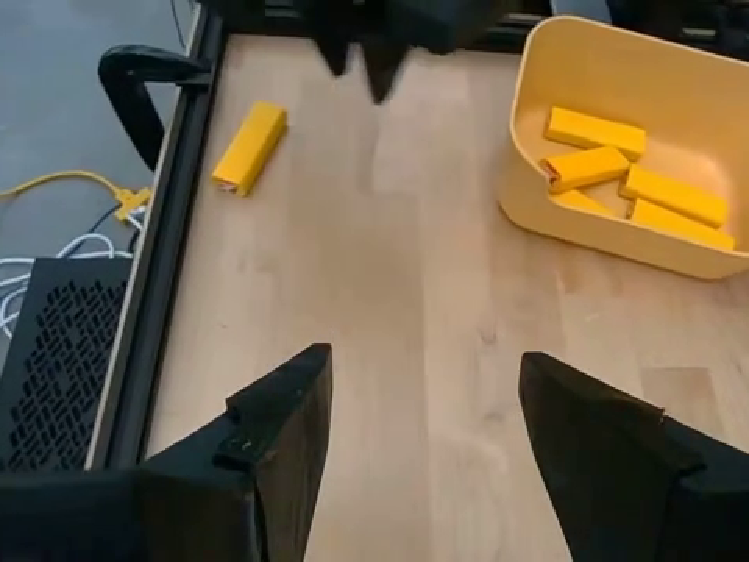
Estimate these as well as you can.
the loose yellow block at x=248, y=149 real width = 3.0 cm
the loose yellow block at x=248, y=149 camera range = 35.6 cm
